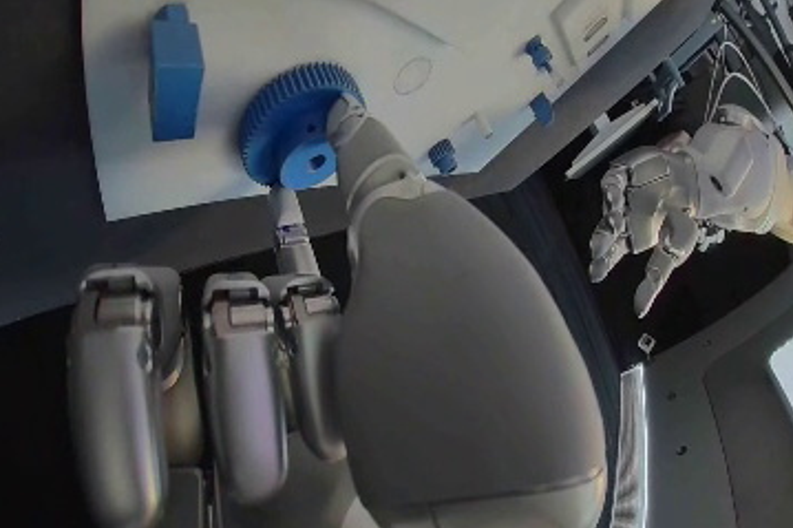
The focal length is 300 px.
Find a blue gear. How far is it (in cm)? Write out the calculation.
Position in the image: (283, 140)
Edge pixels: (272, 184), (322, 63)
Size in the image = √((322 - 272)² + (184 - 63)²) = 131 px
Actual size ≈ 5.1 cm
Depth = focal length × actual size / size in the image = 300 × 5.1 / 131 = 11.7 cm
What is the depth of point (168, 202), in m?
0.13
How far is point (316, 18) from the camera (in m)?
0.09
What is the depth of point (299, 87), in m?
0.11
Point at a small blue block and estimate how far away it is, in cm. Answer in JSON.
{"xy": [175, 58], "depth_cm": 5.6}
